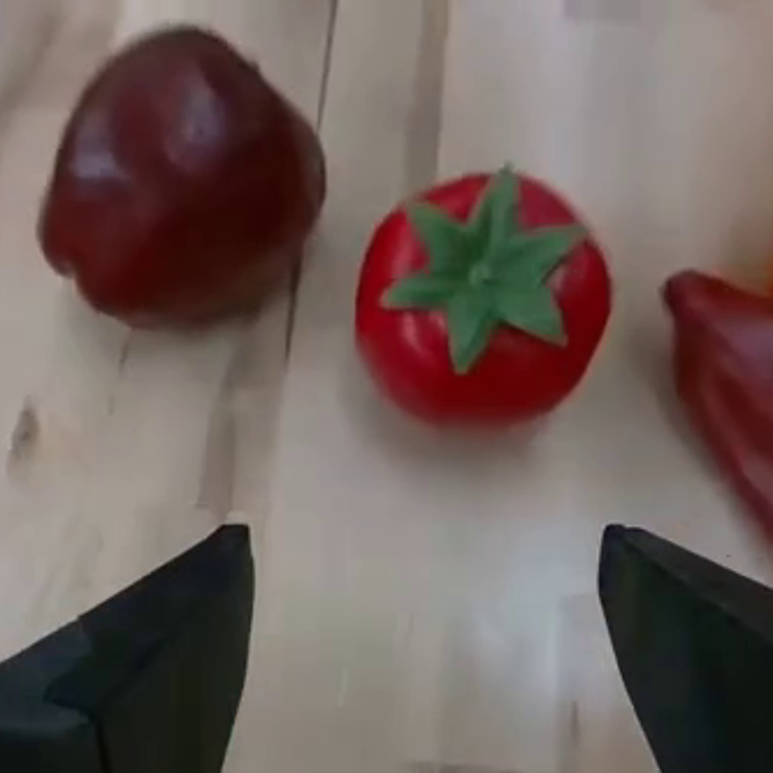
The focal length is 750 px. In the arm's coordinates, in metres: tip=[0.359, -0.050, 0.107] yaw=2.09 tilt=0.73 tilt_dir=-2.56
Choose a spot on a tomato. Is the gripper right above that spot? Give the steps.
Tomato: pixel (483, 295)
Going straight down, the gripper lands at: (422, 637)
Gap right in the picture ~ 0.016 m
Gap up in the picture ~ 0.072 m
Picture right, in the arm's axes = (cos(yaw), sin(yaw)) = (cos(2.09), sin(2.09)) = (-0.496, 0.868)
Picture up, in the arm's axes = (-sin(yaw), cos(yaw)) = (-0.868, -0.496)
Move = gap right * picture right + gap up * picture up = 0.016 * (-0.496, 0.868) + 0.072 * (-0.868, -0.496) = (-0.070, -0.022) m
Target = tip + move = (0.359, -0.050) + (-0.070, -0.022) = (0.289, -0.072) m
Length of the move = sqrt((-0.070)**2 + (-0.022)**2) = 0.073 m
Lined up (within 0.02 m)? 0.073 >= 0.02, so no
